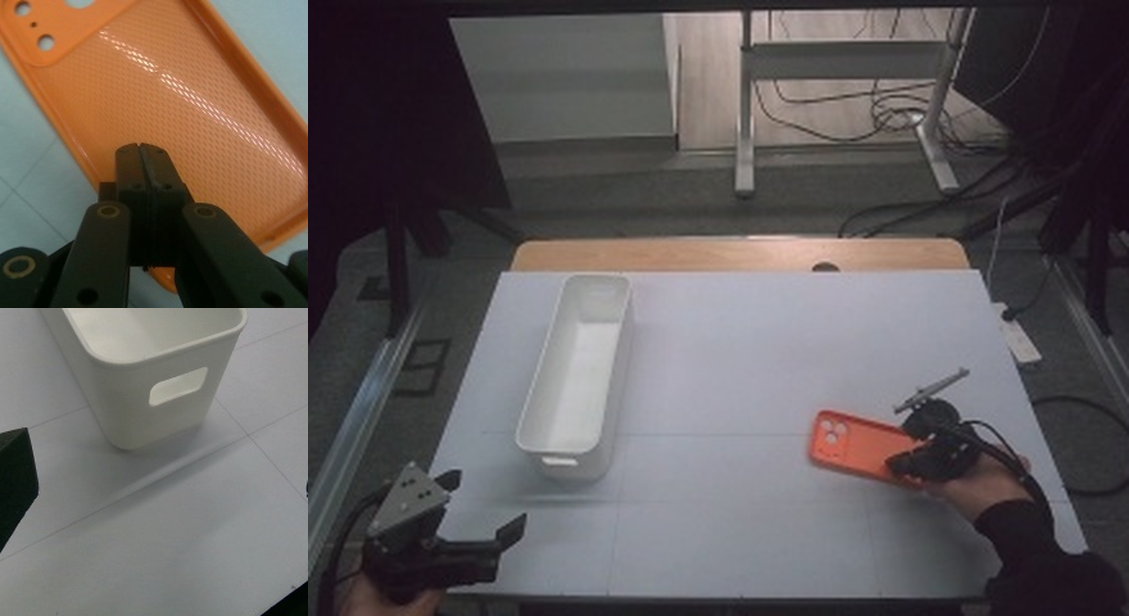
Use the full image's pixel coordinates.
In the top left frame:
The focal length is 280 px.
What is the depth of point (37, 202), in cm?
12.0
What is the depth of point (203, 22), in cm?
11.5
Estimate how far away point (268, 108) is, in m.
0.109
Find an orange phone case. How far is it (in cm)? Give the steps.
Position in the image: (176, 96)
Endpoints: (79, 164), (238, 38)
Apparent span = √((238 − 79)² + (164 − 38)²) = 203 px
Physical span ≈ 8.2 cm
Distance from the camera = focal length × physical span / apparent span = 280 × 8.2 / 203 = 11.3 cm
